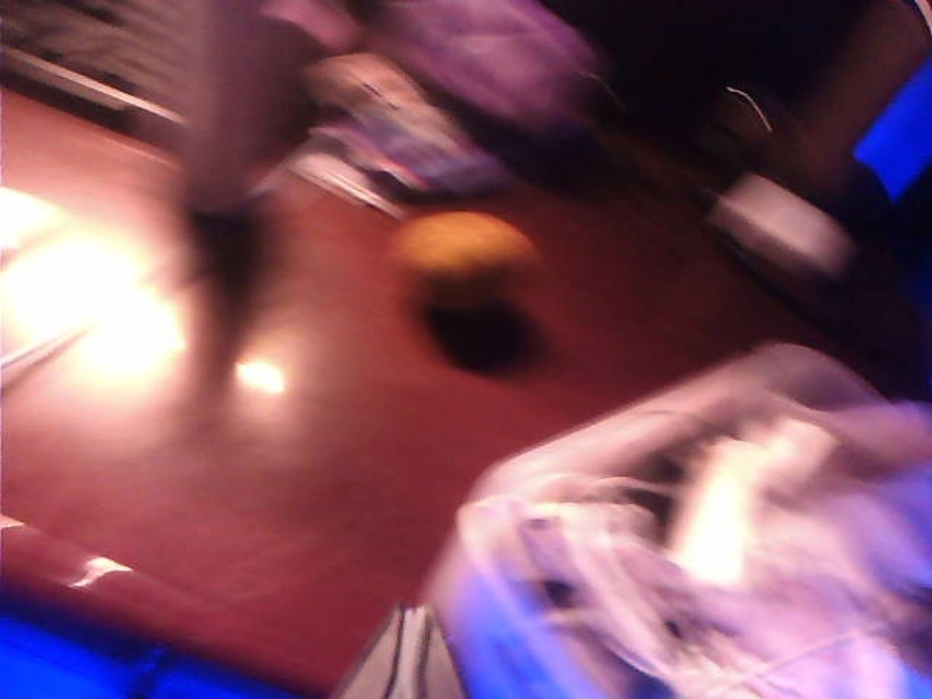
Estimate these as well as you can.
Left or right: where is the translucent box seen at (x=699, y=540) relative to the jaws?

right

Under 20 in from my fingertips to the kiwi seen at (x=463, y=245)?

yes

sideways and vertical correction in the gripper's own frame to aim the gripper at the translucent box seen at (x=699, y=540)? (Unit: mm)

right 98 mm; down 119 mm

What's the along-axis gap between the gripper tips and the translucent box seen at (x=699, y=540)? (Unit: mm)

around 135 mm

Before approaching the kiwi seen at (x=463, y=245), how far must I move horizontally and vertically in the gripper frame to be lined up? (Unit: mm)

left 2 mm; down 49 mm

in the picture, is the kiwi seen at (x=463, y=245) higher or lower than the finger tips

higher

